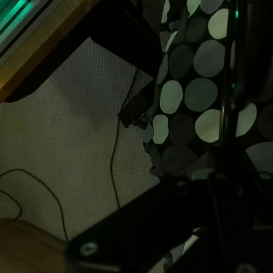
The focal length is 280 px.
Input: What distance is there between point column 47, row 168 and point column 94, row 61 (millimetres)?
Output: Approximately 614 mm.
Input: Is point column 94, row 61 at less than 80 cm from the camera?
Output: no
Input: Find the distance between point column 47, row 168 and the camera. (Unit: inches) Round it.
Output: Approximately 61 in.
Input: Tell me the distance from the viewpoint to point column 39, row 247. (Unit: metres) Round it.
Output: Around 1.35 m.
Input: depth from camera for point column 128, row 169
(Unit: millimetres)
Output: It's roughly 1327 mm from the lens.
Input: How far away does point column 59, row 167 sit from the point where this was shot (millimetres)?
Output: About 1522 mm from the camera.
